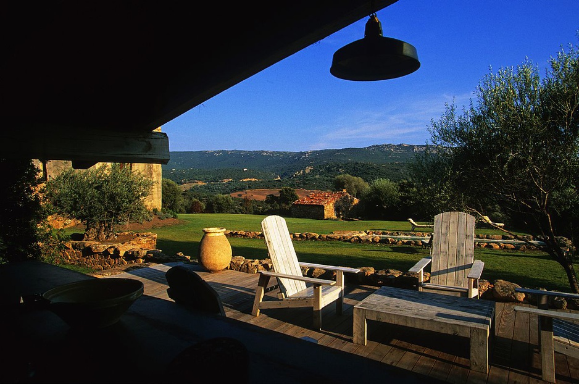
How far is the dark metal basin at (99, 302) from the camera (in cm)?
129.0
